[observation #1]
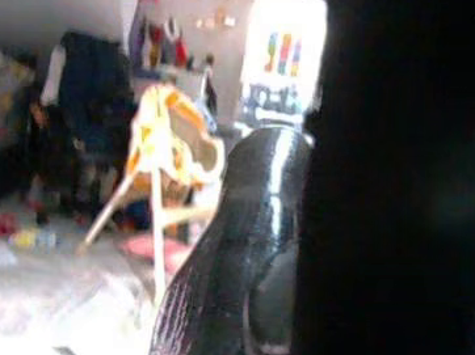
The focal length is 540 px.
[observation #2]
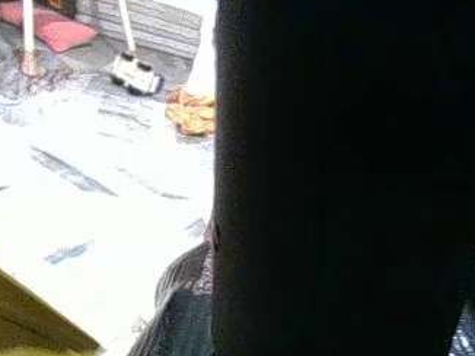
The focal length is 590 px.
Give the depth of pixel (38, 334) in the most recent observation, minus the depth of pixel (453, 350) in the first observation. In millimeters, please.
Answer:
684
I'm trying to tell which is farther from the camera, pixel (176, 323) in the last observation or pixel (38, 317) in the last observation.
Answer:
pixel (38, 317) in the last observation
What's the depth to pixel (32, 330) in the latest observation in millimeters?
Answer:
739
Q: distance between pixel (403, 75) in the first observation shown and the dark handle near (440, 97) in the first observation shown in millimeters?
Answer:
4
